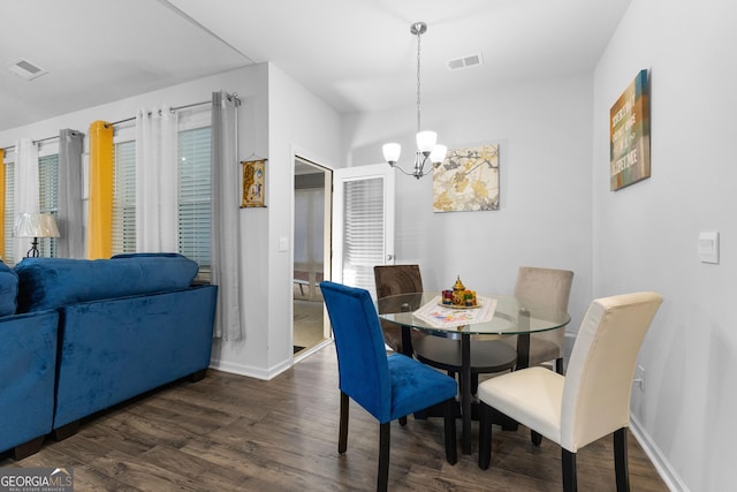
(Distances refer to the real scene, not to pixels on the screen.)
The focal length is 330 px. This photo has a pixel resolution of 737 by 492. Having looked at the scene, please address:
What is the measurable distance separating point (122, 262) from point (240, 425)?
1.36 meters

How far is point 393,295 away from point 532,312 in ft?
3.70

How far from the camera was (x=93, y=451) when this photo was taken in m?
1.84

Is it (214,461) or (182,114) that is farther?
(182,114)

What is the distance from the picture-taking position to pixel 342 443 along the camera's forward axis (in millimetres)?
1812

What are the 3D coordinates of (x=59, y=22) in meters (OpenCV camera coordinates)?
(-2.26, -1.63, 2.39)

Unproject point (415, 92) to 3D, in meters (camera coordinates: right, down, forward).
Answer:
(0.49, -1.62, 3.46)

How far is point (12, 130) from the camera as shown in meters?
4.50

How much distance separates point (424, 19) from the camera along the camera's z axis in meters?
2.31

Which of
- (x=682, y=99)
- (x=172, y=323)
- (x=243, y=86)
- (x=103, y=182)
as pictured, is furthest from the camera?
(x=103, y=182)

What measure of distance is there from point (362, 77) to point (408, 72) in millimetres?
449

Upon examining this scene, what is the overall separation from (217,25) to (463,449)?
3.26m

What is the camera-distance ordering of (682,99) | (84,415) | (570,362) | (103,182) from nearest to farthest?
(570,362)
(682,99)
(84,415)
(103,182)

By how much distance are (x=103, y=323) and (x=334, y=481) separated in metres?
1.71

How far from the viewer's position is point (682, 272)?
158cm

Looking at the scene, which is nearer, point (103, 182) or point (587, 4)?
point (587, 4)

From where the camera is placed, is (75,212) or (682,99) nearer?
(682,99)

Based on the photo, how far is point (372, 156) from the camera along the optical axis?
3965mm

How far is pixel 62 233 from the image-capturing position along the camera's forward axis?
3902 millimetres

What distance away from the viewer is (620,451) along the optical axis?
1.41 metres

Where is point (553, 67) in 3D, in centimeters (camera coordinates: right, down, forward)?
(168, -162, 298)

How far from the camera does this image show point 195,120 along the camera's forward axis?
3164mm

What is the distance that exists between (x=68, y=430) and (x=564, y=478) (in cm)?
266
